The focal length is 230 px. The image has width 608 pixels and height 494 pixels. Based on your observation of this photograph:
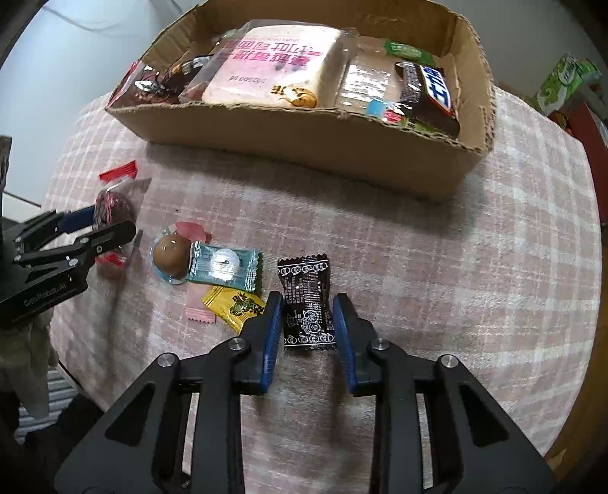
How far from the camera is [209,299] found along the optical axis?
5.09 inches

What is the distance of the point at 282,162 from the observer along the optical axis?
0.478ft

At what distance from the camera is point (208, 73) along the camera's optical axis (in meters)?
0.120

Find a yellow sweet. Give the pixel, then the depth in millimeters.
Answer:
(236,306), 124 millimeters

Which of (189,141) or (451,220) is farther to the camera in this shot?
(189,141)

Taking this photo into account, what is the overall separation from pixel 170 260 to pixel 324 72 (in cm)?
15.3

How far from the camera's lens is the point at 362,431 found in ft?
0.343

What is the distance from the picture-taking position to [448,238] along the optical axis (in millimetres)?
122

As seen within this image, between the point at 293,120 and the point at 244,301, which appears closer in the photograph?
the point at 293,120

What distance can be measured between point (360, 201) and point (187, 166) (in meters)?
0.130

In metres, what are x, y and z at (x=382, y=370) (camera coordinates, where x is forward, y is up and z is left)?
(0.067, -0.044, -0.026)

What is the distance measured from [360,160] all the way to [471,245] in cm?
8.8

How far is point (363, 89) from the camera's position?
0.140 meters

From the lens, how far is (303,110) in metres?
0.079

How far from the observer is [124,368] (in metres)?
0.134

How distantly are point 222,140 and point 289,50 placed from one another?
7.9 centimetres

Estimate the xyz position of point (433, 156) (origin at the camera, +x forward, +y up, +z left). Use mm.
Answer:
(80, 34, -51)

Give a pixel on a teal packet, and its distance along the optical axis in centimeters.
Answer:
(224, 266), 13.1 centimeters

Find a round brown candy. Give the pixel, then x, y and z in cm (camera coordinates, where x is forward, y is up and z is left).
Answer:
[171,253], at (13.1, -0.8, 8.4)

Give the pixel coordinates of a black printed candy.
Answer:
(306,296)

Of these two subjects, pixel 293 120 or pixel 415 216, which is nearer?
pixel 293 120

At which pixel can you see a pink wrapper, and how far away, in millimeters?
(198, 308), 133 millimeters

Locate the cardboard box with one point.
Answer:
(304,152)
